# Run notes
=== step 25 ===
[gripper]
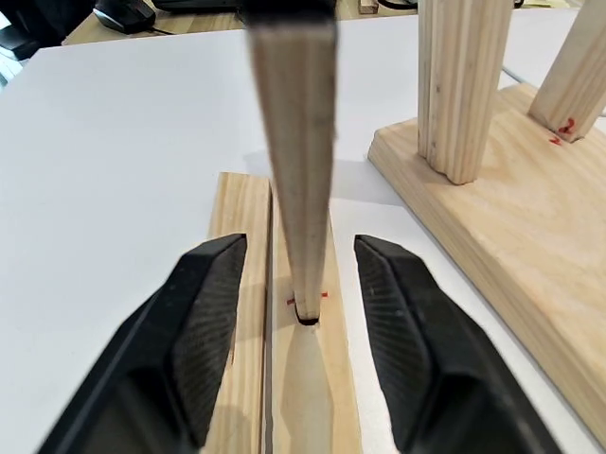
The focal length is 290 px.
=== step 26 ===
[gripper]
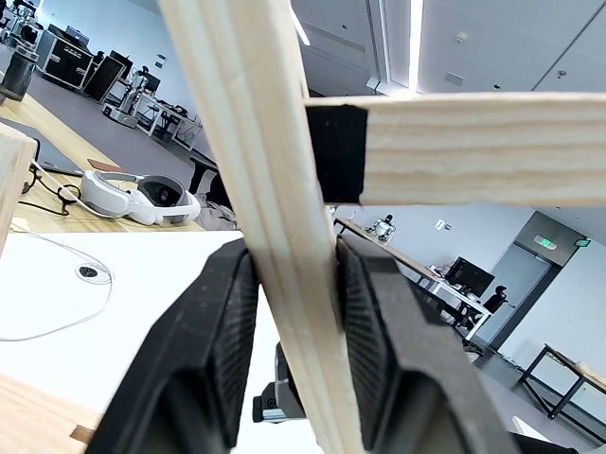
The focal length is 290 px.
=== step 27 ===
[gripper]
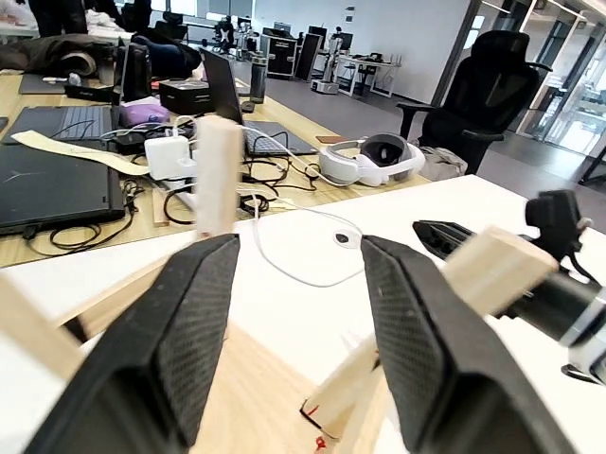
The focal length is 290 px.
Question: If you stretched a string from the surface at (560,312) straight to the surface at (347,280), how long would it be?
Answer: roughly 9.7 inches

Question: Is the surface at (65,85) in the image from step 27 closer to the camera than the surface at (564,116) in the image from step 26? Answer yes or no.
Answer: no

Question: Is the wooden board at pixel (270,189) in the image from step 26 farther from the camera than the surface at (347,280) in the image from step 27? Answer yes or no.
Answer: no

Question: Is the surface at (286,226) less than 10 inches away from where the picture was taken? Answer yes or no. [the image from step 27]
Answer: no

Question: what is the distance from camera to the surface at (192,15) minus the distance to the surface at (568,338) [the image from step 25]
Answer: roughly 13.3 inches

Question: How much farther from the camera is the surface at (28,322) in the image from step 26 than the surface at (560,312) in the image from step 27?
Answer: 4.5 inches

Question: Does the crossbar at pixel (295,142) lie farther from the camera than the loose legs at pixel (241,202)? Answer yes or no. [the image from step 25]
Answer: no

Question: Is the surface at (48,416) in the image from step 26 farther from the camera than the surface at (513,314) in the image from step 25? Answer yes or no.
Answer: yes

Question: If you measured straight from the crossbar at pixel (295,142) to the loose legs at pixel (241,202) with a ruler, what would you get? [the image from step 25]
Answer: roughly 5.9 inches

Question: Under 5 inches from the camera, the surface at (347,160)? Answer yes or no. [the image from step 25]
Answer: no

